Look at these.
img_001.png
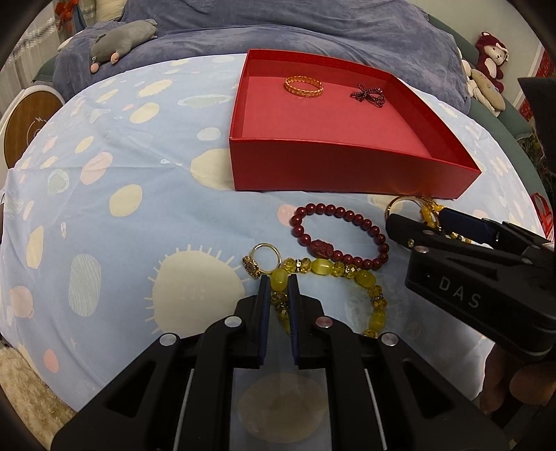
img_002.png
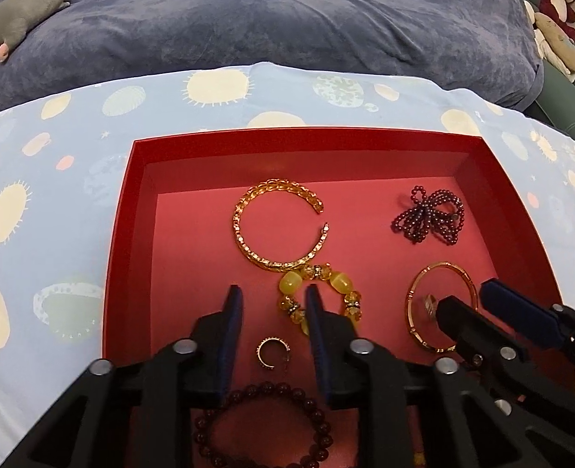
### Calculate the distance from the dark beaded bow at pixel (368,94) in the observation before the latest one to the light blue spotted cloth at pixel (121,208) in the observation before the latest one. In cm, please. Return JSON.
{"result_cm": 35.0}

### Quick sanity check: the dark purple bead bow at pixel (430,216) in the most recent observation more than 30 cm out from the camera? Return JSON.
{"result": false}

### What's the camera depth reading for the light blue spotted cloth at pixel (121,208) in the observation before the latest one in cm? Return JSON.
{"result_cm": 14.1}

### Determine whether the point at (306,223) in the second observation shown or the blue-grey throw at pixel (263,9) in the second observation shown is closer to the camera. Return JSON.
{"result": "point at (306,223) in the second observation shown"}

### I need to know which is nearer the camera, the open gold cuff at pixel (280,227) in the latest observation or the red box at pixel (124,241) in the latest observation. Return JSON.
{"result": "red box"}

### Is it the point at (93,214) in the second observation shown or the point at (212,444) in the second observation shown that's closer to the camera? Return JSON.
{"result": "point at (212,444) in the second observation shown"}

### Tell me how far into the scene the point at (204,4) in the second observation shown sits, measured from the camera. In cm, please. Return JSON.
{"result_cm": 49.3}

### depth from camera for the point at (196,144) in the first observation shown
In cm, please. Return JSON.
{"result_cm": 18.2}

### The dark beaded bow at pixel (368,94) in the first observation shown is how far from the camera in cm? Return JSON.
{"result_cm": 26.5}

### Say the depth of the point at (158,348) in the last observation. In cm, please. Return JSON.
{"result_cm": 13.1}

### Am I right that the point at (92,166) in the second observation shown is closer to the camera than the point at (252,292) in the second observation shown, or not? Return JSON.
{"result": false}

